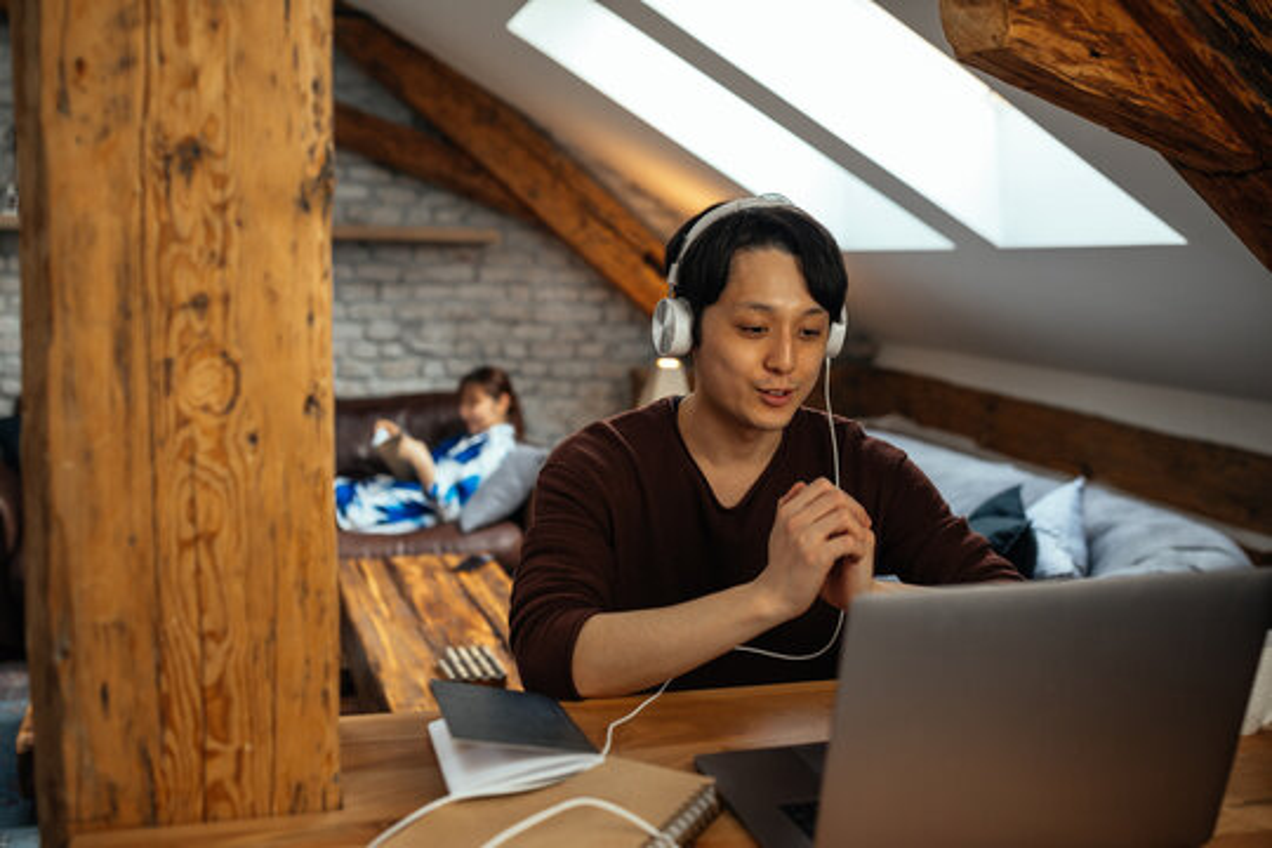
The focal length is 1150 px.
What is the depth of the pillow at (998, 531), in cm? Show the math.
Opposite edges: (1005, 489), (1031, 578)
Real size ≈ 23.0 cm
Size in pixels = √((1031 - 1005)² + (578 - 489)²) = 93 px
Depth = focal length · real size / size in pixels = 1150 · 23.0 / 93 = 284.4 cm
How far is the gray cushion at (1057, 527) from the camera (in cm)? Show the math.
Opposite edges: (1068, 481), (1071, 578)
Real size ≈ 25.0 cm
Size in pixels = √((1071 - 1068)² + (578 - 481)²) = 97 px
Depth = focal length · real size / size in pixels = 1150 · 25.0 / 97 = 296.4 cm
